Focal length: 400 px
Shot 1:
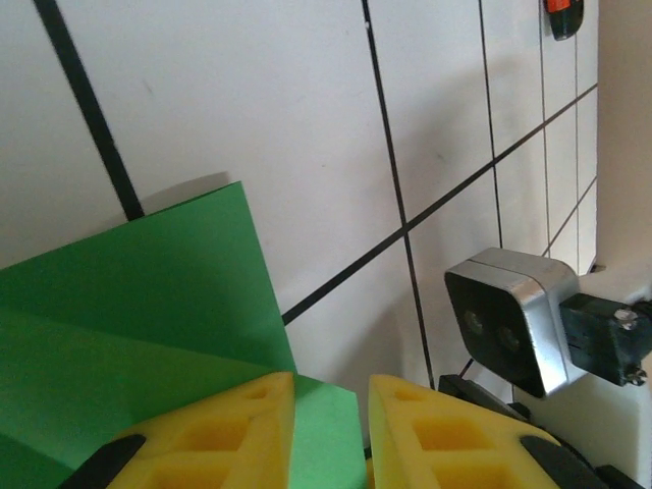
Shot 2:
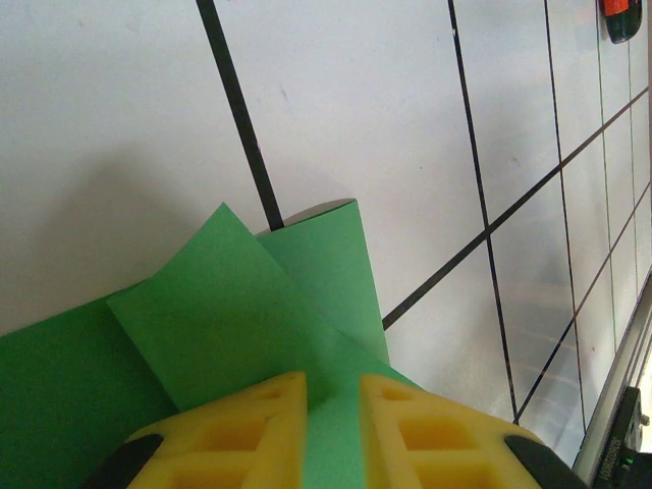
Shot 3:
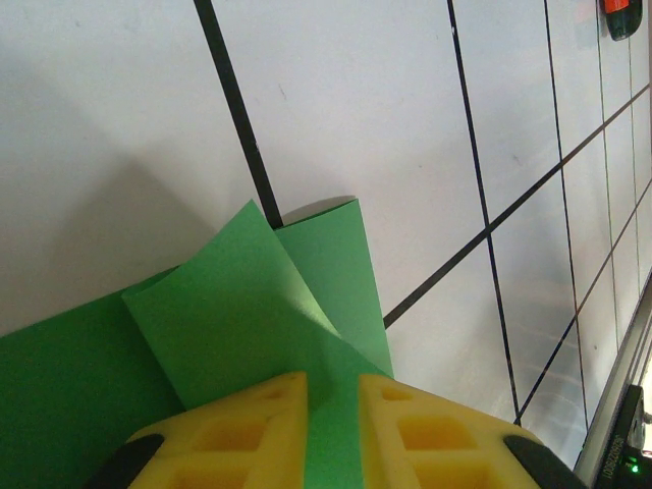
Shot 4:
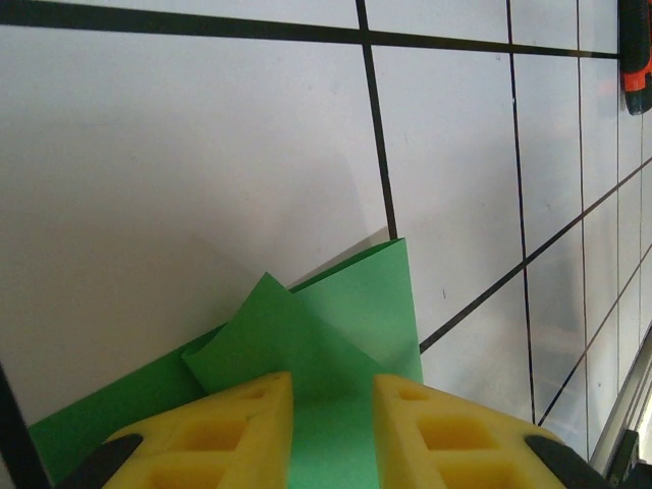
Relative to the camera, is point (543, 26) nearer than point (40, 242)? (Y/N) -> N
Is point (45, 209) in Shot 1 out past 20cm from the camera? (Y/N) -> N
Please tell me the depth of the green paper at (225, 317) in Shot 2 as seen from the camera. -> 7.9cm
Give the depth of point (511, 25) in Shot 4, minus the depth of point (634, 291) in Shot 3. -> -22.0cm
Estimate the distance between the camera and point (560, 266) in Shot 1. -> 12.8cm
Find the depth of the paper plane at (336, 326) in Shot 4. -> 10.7cm
